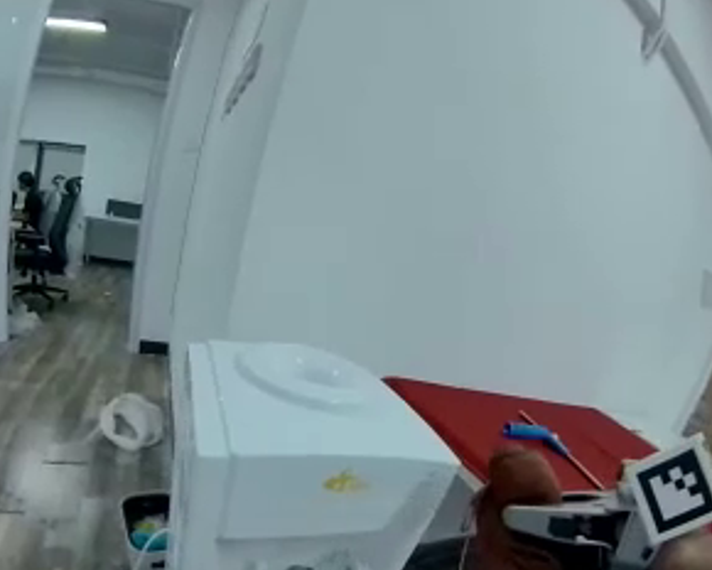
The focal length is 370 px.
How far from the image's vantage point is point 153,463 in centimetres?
121.3

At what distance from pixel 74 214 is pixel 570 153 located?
3538 mm

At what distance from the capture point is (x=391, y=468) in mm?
328

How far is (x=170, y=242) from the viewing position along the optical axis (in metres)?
2.227

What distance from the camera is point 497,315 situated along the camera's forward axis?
3.215 feet

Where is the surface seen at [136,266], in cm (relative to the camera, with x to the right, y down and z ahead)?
(-139.9, -18.9, 222.7)

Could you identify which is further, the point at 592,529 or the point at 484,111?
the point at 484,111

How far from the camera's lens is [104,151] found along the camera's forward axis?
4.567 meters

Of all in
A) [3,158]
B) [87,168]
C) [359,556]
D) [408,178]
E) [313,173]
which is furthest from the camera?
[87,168]

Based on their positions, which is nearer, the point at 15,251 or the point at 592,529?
the point at 592,529

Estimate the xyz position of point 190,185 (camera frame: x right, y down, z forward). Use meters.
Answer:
(-0.985, -0.652, 2.228)

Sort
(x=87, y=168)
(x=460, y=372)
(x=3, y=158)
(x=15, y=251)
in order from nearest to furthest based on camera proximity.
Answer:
(x=460, y=372) → (x=3, y=158) → (x=15, y=251) → (x=87, y=168)

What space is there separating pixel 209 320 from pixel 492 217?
715mm

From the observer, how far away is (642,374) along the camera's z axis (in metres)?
1.502

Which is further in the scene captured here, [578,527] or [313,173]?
[313,173]

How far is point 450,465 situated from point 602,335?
1181mm

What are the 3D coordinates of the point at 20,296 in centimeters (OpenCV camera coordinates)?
(-279.8, -11.6, 250.0)

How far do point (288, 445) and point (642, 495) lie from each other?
0.959 feet

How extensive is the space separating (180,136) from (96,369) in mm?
1482

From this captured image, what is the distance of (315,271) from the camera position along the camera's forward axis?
2.411 ft

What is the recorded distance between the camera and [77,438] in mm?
1190

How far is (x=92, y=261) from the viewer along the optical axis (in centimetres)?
464.6

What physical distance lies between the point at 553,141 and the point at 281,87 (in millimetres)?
695
